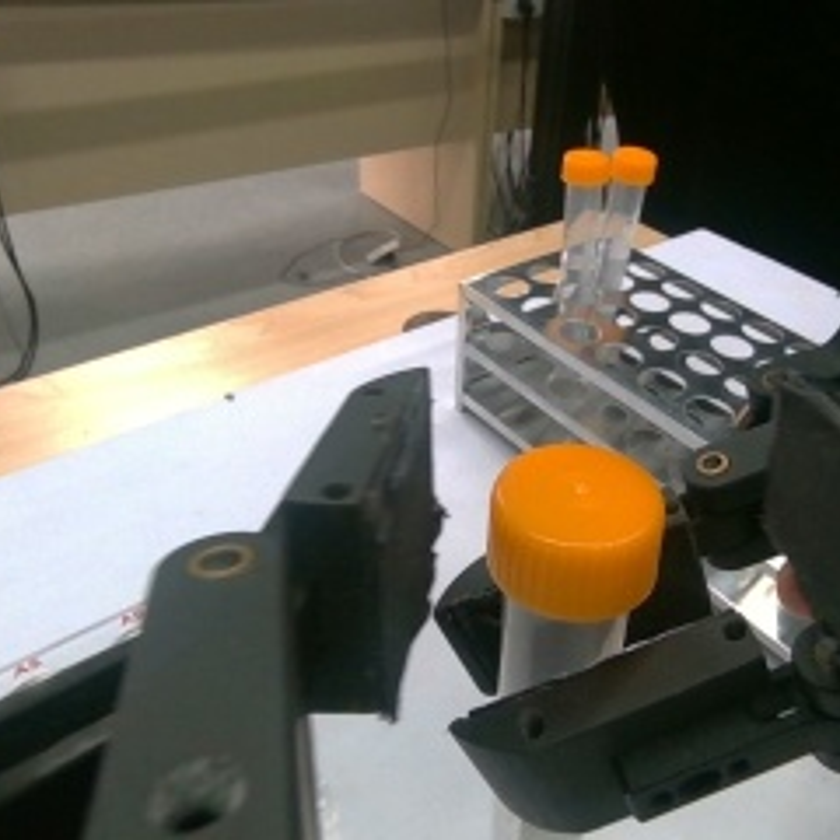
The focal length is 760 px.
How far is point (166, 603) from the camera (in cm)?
6.3
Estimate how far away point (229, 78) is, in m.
1.40
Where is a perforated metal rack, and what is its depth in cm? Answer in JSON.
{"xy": [624, 379], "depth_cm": 29.8}
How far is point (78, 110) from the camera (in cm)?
127.4
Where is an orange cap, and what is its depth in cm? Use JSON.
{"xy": [572, 502], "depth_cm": 8.9}
